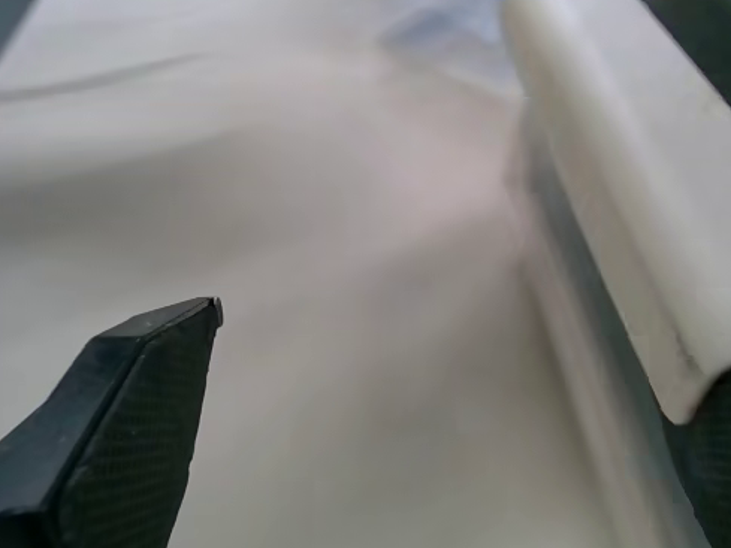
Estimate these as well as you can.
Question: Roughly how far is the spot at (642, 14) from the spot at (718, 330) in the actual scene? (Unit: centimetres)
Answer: 7.2 cm

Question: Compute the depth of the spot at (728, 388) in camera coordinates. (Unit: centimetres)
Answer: 7.1 cm

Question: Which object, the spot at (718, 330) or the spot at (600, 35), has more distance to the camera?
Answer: The spot at (600, 35)

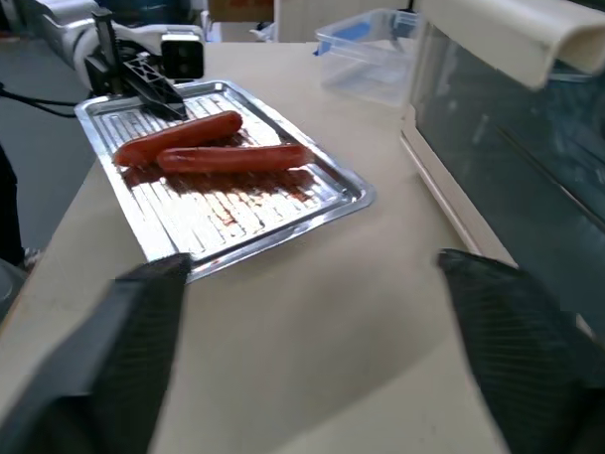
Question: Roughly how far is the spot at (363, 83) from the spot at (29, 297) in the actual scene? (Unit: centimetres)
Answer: 45.0 cm

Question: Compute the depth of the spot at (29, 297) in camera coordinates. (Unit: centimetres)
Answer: 24.8 cm

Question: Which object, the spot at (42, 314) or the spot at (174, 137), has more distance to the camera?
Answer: The spot at (174, 137)

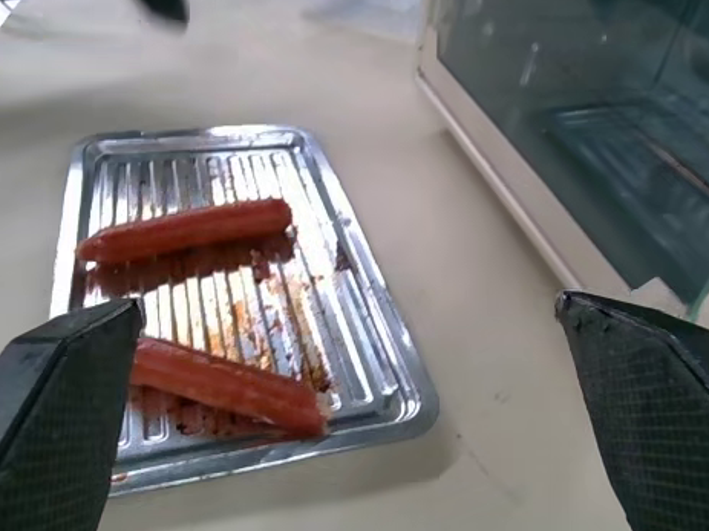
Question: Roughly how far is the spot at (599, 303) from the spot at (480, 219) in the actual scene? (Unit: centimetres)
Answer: 26.2 cm

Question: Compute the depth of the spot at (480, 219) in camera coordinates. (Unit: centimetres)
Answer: 35.1 cm

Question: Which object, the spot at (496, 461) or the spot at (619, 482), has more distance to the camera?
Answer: The spot at (496, 461)

